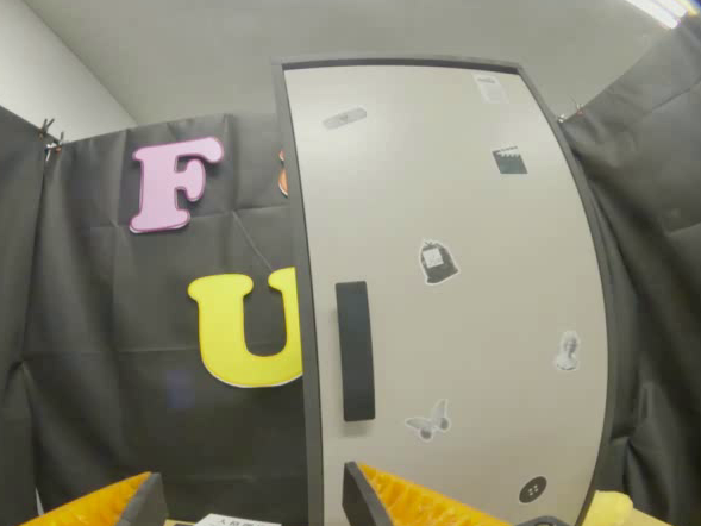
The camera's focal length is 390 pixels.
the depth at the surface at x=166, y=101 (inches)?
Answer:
94.4 inches.
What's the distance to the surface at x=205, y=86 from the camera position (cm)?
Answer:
233.3 centimetres.
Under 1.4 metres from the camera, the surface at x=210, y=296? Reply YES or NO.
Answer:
YES.
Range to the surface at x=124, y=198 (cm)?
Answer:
100.4 centimetres.
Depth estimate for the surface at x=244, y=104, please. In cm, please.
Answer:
263.4 centimetres.
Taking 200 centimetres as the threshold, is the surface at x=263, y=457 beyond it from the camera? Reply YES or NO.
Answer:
NO.
